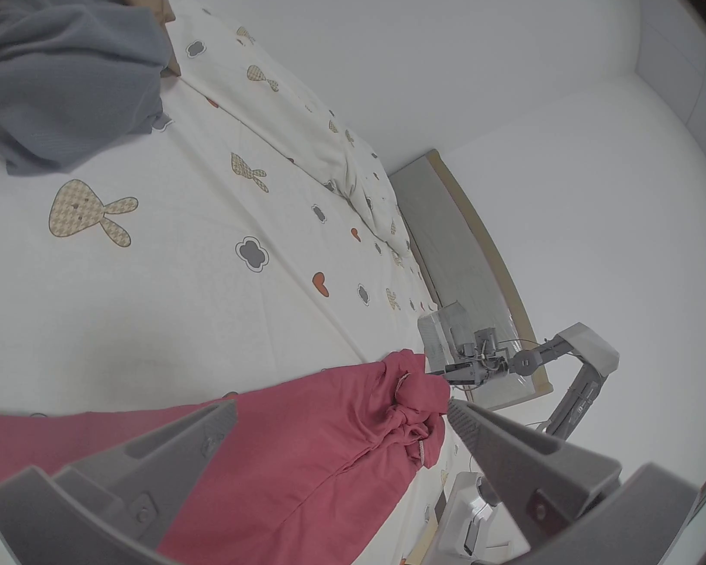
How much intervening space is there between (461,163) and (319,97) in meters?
1.006

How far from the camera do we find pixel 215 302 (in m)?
0.192

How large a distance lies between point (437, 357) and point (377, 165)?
88.7 centimetres

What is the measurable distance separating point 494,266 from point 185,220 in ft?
4.114

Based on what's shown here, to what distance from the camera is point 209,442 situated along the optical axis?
0.062m

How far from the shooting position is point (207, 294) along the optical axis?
188 mm

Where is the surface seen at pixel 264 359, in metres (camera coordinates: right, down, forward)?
(-0.090, 0.078, 0.211)

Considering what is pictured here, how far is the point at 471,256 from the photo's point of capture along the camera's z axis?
1.099m

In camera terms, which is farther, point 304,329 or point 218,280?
point 304,329

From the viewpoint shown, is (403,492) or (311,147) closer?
(403,492)

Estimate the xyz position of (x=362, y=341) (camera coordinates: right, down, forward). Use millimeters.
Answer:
(17, 104, 388)

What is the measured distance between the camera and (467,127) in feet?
3.852

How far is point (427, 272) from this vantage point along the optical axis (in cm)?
121.1

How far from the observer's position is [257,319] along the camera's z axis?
0.744 feet

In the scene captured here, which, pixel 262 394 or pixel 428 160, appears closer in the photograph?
pixel 262 394

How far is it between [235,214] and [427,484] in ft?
1.997

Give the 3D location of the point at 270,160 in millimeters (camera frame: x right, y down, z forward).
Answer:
(-158, -239, 391)

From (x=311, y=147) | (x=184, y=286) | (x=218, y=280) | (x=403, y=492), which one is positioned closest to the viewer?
(x=184, y=286)

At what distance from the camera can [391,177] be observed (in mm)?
1425

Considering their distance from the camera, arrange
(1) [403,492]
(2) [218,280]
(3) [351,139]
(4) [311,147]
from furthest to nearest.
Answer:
(3) [351,139]
(4) [311,147]
(1) [403,492]
(2) [218,280]

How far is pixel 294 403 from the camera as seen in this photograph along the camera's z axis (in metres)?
0.210

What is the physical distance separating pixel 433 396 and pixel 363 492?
0.191 metres

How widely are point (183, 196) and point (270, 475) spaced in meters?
0.295
